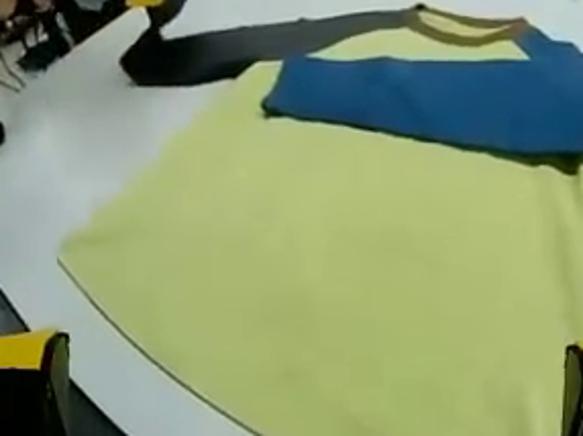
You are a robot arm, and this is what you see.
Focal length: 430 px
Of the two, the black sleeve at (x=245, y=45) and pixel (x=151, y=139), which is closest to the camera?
Pixel (x=151, y=139)
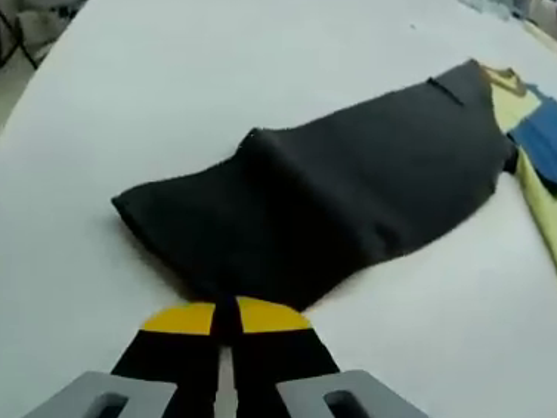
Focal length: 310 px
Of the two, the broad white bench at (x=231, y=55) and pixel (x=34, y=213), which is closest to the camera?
Pixel (x=34, y=213)
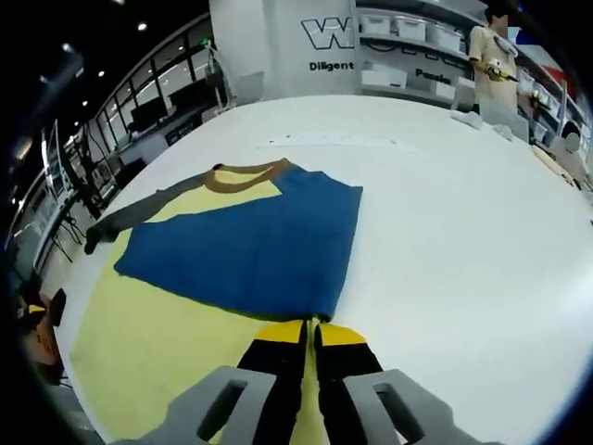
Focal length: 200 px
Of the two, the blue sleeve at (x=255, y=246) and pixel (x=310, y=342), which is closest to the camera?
Pixel (x=310, y=342)
